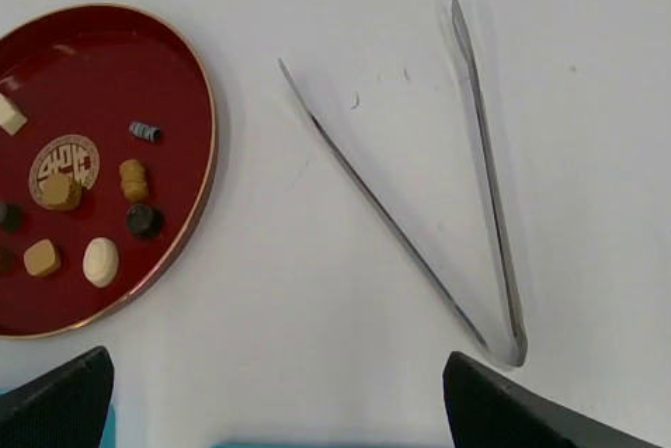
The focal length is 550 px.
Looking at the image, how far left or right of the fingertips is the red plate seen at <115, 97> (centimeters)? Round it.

It comes to 15 cm left.

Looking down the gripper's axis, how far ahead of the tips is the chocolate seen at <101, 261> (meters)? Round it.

Close to 0.20 m.

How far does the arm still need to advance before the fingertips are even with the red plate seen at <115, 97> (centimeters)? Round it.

35 cm along the approach axis.

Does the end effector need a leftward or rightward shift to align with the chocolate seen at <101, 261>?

It's left for the chocolate seen at <101, 261>.

